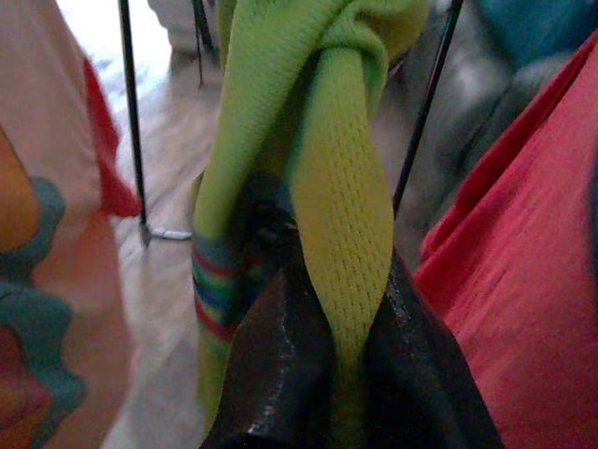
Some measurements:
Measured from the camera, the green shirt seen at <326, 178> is 6.3 centimeters away.
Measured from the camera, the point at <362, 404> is 6.2 centimeters away.
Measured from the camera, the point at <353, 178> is 6.1 centimeters away.
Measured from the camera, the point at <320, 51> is 6.7 centimeters away.
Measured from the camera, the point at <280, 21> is 6.6 centimeters away.
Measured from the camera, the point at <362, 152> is 6.1 centimeters away.
